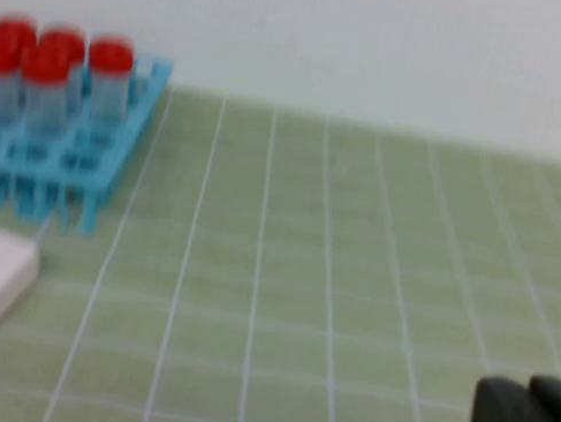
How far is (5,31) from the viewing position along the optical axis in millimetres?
439

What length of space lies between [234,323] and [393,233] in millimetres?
162

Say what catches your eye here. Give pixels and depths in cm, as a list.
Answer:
- rack (51, 151): 43.5 cm

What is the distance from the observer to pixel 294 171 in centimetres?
56.1

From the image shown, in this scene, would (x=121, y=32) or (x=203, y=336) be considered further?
(x=121, y=32)

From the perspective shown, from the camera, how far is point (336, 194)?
0.545m

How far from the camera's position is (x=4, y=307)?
0.371 metres

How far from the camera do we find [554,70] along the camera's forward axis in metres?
0.619

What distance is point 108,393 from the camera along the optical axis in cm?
35.1

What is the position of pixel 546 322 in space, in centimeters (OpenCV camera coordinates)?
(17.4, 7.4, 47.1)

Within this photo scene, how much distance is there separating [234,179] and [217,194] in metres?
0.026

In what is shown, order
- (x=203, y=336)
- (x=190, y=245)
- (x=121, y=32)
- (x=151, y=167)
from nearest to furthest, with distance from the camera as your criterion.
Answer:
1. (x=203, y=336)
2. (x=190, y=245)
3. (x=151, y=167)
4. (x=121, y=32)

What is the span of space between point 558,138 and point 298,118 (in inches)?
9.28

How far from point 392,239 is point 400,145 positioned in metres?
0.143

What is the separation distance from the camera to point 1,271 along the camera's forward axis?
369mm

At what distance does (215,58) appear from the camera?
2.046 feet

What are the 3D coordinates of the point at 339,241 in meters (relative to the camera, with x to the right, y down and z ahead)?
(0.042, 0.022, 0.497)

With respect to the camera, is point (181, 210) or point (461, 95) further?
point (461, 95)
